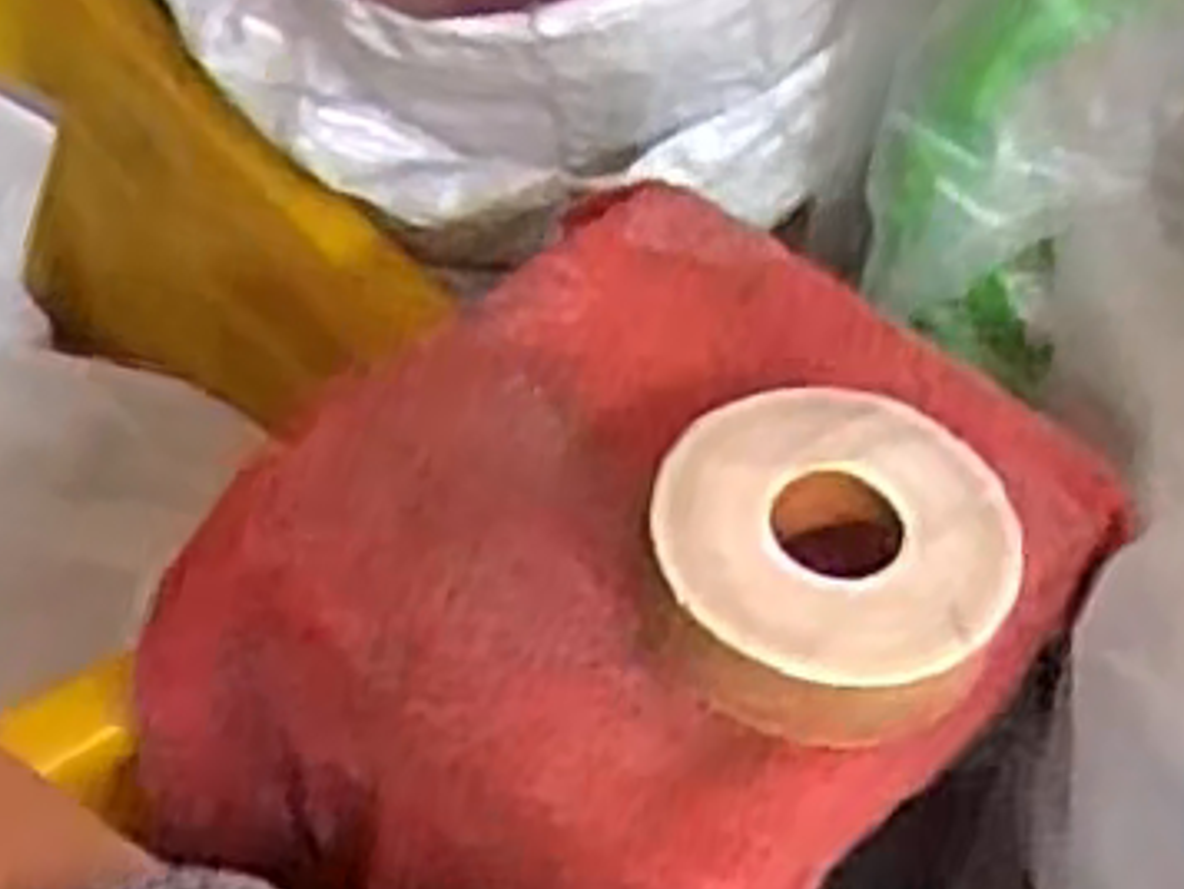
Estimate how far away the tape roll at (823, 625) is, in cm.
53.4
